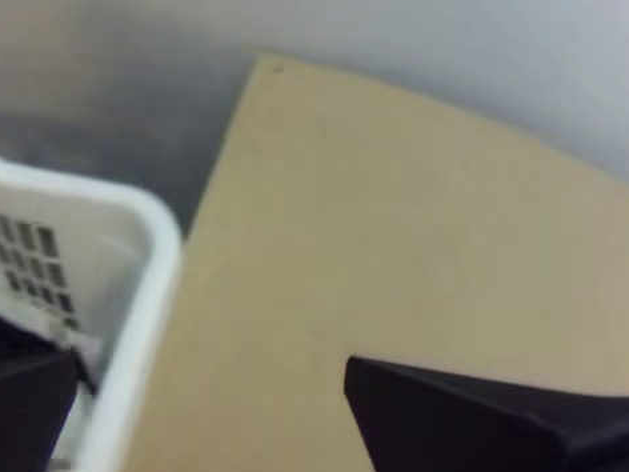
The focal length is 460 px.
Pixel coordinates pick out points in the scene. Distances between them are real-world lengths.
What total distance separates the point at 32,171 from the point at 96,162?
35.5 centimetres

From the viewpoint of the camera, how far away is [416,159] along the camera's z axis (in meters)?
0.409

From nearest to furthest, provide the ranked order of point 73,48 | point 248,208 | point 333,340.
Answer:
point 333,340, point 248,208, point 73,48

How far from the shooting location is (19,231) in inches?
12.32

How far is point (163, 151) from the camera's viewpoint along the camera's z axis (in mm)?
605

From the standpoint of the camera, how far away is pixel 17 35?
45.6 centimetres

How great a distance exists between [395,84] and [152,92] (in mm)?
294

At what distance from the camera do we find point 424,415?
0.259 ft

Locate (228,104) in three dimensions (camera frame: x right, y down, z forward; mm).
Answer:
(-101, -161, 541)

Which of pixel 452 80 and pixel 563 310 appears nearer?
pixel 563 310

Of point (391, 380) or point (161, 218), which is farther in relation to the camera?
point (161, 218)

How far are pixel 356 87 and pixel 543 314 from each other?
281mm

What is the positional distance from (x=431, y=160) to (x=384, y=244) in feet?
0.398

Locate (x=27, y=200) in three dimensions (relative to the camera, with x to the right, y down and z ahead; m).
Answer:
(-0.211, -0.028, 0.294)

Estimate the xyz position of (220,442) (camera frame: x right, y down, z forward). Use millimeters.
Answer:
(-47, 111, 226)

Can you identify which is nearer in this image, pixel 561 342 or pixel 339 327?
pixel 339 327

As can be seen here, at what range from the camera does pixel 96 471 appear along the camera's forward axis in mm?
190

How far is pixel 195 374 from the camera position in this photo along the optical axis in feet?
0.805

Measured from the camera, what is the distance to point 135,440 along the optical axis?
0.213 m

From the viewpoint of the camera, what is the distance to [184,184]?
652mm

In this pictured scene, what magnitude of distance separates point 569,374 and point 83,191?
1.288 feet

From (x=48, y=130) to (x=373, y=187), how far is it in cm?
49.2

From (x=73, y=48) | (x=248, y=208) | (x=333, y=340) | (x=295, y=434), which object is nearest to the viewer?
(x=295, y=434)
